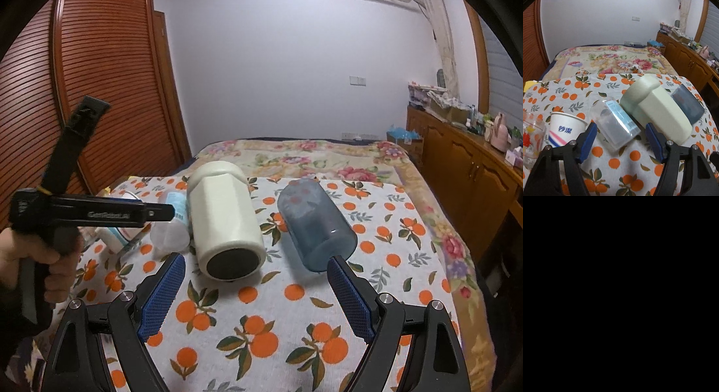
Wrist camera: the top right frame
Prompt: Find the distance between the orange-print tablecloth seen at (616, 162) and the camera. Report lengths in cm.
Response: About 13.6 cm from the camera.

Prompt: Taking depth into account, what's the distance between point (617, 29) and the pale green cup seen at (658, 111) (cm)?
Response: Around 198.2 cm.

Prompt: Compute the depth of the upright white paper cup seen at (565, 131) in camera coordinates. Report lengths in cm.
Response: About 10.5 cm.

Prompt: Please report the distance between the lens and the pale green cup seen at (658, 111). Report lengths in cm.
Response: Estimated at 13.2 cm.

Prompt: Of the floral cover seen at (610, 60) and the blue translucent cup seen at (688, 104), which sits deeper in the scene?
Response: That's the floral cover.

